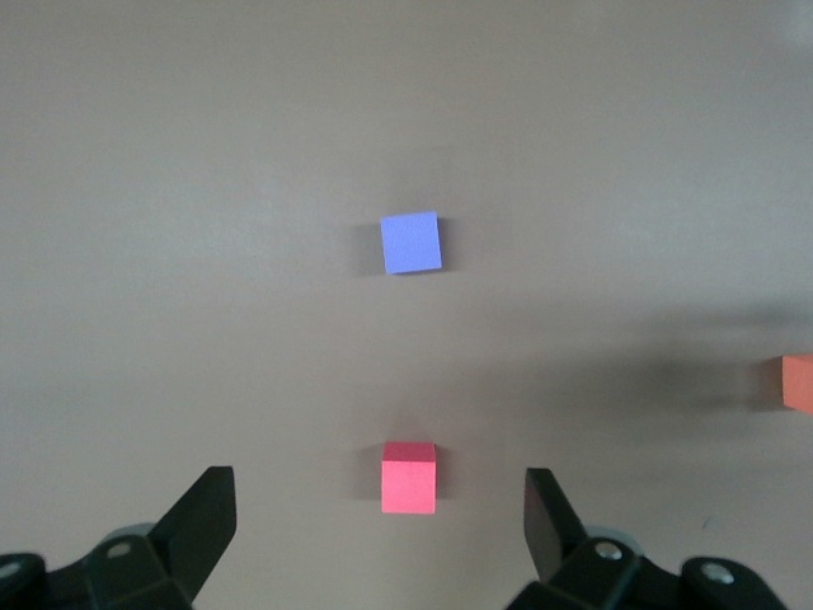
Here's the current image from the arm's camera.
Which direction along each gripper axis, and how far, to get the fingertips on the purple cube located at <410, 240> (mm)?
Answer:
10 millimeters to the right / 104 millimeters up / 369 millimeters forward
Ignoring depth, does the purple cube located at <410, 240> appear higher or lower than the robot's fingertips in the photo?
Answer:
Higher
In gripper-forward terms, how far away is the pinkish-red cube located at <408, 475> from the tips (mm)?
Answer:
Approx. 379 millimeters
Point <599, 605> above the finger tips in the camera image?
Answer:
No
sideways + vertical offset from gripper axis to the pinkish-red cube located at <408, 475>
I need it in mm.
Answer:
7 millimeters to the right / 158 millimeters down
